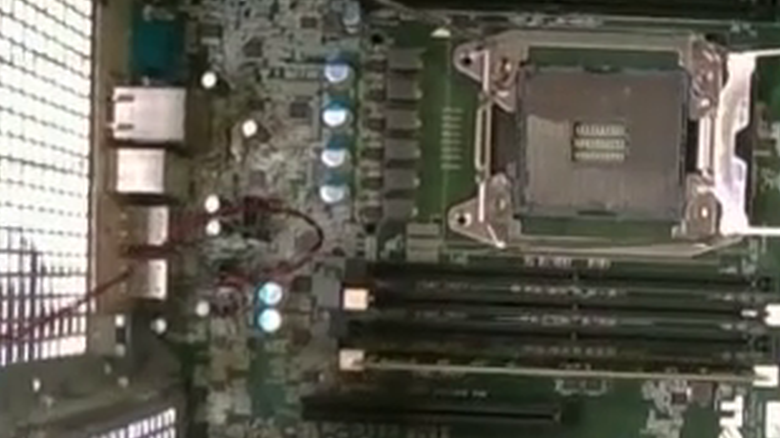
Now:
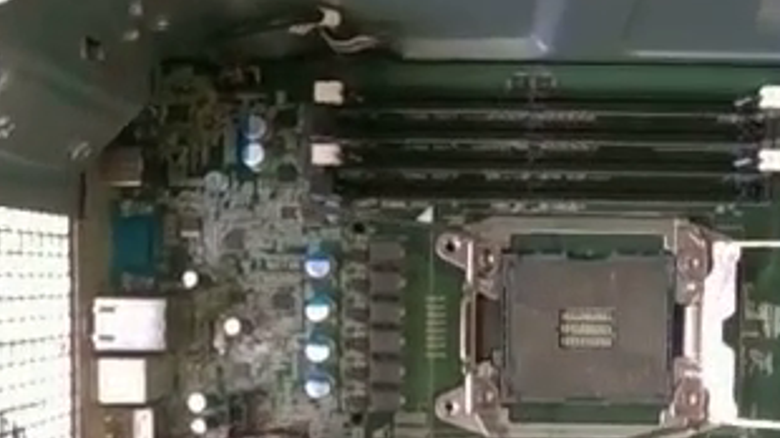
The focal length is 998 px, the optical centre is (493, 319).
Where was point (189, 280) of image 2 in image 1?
[208, 82]
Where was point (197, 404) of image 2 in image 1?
[212, 205]
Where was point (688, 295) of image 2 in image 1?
[701, 111]
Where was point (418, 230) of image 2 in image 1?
[436, 42]
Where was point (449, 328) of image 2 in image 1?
[464, 140]
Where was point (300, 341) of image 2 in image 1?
[316, 149]
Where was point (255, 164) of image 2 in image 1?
out of view
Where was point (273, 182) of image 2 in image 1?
out of view
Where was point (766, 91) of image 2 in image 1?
out of view
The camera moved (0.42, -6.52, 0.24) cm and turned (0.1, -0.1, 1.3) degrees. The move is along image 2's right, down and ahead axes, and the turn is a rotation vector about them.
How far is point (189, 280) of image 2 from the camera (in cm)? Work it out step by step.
Same point in image 1: (208, 82)
Lens distortion: small
Without the rotation = (208, 82) rotated by (-0.1, 0.1, -1.3) degrees = (205, 90)
Shift in y = 90 − 280 = -190 px
Pixels from centre = 90 − 319 = -229 px
Depth = (focal length × move down − pixels from centre × move ahead) ÷ shift = (998 × (-6.52) − (-229) × 0.24) ÷ (-190) = (-6506.96 − (-54.96)) ÷ (-190) = -6452 ÷ (-190) = 34.0 cm
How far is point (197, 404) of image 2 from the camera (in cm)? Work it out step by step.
Same point in image 1: (212, 205)
Lens distortion: small
Without the rotation = (212, 205) rotated by (-0.1, 0.1, -1.3) degrees = (211, 213)
Shift in y = 213 − 404 = -191 px
Pixels from centre = 213 − 319 = -106 px
Depth = (focal length × move down − pixels from centre × move ahead) ÷ shift = (998 × (-6.52) − (-106) × 0.24) ÷ (-191) = (-6506.96 − (-25.44)) ÷ (-191) = -6481.52 ÷ (-191) = 33.9 cm
